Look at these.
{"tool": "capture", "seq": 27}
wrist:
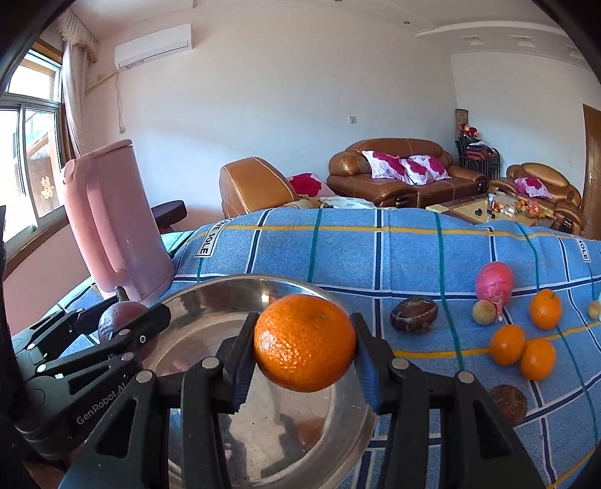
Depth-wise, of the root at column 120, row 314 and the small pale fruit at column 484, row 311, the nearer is the root.
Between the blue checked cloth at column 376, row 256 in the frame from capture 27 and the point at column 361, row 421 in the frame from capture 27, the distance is 18.9 cm.
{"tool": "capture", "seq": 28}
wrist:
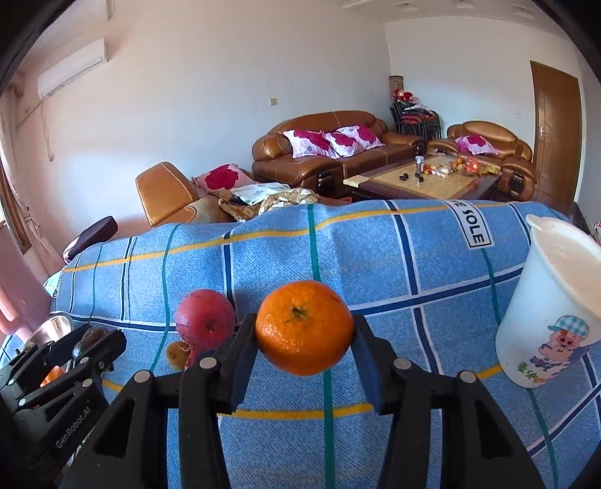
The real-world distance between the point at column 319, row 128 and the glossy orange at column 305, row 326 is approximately 276.2 cm.
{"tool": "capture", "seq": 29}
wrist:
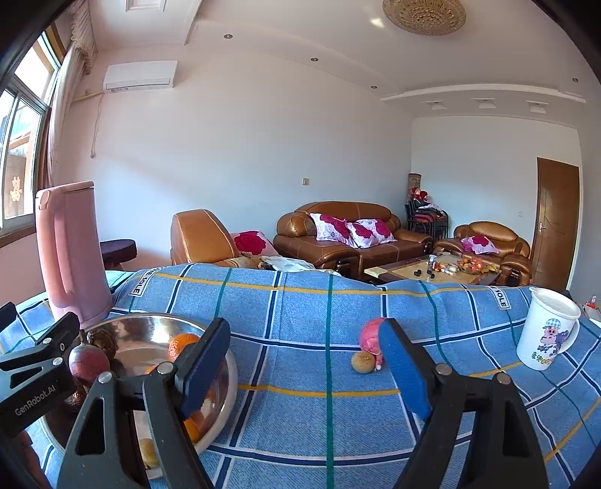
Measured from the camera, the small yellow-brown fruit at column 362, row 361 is 22.9 cm away.
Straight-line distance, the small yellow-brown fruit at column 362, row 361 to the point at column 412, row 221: 402.9 cm.
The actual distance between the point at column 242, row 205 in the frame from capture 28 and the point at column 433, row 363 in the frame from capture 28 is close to 121.4 cm.
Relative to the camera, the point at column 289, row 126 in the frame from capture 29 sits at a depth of 251.8 cm.
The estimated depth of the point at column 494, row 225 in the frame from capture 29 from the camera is 263.9 cm.
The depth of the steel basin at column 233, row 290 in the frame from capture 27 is 24.1 cm.
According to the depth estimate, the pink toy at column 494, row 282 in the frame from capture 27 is 17.5 cm from the camera.
